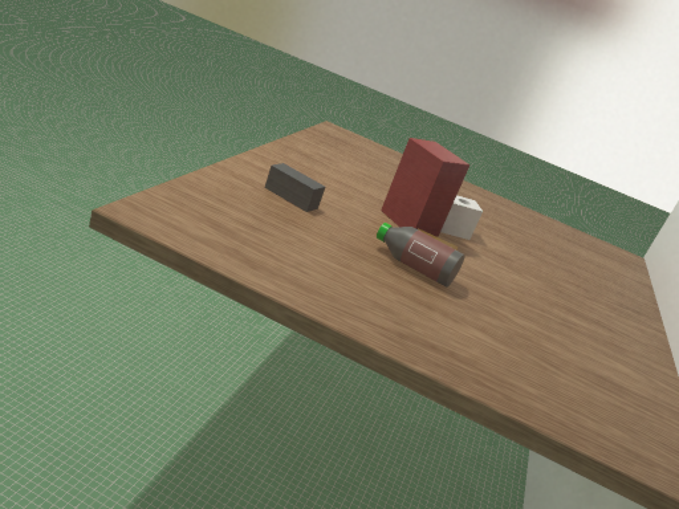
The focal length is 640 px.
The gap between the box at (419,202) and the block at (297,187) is 0.149 m.
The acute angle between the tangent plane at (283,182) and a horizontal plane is 89 degrees.
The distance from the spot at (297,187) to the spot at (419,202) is 0.218 m.
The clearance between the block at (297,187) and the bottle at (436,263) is 0.130 m.
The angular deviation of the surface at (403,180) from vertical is 0 degrees.
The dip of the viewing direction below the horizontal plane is 25 degrees.
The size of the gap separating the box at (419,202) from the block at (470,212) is 0.025 m.
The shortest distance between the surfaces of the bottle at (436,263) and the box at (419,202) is 0.081 m.
